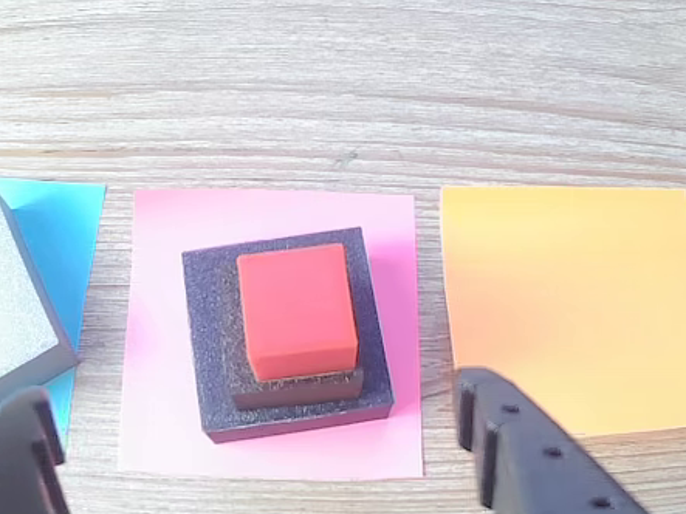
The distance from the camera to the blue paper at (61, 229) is 28 centimetres.
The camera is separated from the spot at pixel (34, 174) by 29 centimetres.
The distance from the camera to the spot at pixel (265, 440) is 24 centimetres.
